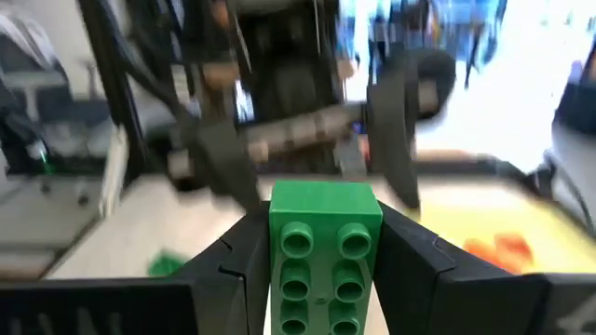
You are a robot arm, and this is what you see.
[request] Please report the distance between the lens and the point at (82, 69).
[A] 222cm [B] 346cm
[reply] A
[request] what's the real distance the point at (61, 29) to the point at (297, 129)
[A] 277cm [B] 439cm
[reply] A
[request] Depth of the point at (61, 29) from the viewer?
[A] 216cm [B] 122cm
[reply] A
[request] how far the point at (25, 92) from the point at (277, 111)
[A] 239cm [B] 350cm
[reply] A
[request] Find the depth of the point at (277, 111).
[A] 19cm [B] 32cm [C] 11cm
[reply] A
